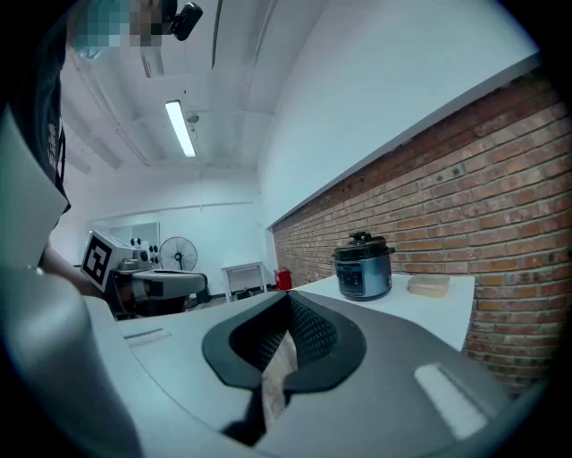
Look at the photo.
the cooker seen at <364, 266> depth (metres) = 0.46
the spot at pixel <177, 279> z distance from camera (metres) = 0.13
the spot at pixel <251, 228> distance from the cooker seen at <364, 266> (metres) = 2.92
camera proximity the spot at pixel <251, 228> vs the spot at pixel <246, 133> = spot at pixel <246, 133>
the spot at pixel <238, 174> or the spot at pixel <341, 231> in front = spot at pixel <341, 231>
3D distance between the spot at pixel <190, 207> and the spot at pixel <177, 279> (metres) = 3.42
